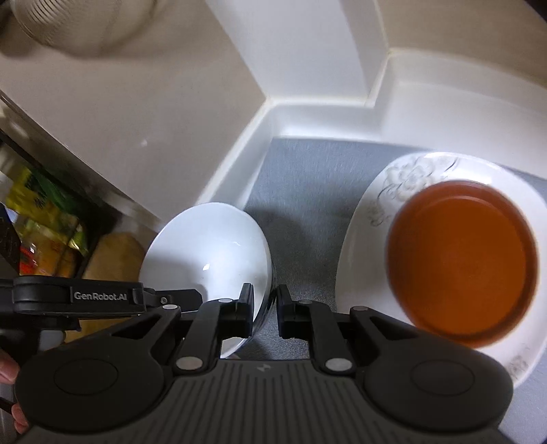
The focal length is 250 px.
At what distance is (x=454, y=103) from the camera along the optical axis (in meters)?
0.254

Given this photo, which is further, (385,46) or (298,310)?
(385,46)

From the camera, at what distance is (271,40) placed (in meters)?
0.235

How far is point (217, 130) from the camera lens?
0.285 metres

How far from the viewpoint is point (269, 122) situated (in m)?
0.331

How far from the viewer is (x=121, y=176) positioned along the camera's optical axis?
0.213 metres

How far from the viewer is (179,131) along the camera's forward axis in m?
0.245

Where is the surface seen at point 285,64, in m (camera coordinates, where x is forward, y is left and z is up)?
(0.263, -0.026, 0.196)

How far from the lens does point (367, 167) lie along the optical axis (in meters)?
0.263

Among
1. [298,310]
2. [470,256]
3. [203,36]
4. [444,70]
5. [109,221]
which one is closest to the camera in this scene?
[298,310]

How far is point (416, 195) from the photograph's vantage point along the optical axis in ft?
0.691

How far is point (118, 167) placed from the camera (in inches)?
8.16

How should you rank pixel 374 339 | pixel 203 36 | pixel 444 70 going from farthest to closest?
pixel 444 70 → pixel 203 36 → pixel 374 339

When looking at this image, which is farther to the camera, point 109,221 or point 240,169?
point 109,221

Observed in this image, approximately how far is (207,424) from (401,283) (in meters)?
0.196

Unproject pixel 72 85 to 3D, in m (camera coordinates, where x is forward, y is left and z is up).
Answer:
(0.142, 0.159, 0.119)

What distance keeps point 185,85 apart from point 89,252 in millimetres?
419

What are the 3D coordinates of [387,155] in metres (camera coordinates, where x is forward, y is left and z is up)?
(0.258, -0.139, 0.082)

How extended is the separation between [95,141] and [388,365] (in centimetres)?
24.6

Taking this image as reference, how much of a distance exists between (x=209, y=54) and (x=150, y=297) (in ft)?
0.841

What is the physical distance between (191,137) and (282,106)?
0.140 metres

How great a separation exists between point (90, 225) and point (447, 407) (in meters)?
0.581

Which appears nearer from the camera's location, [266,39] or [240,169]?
[266,39]
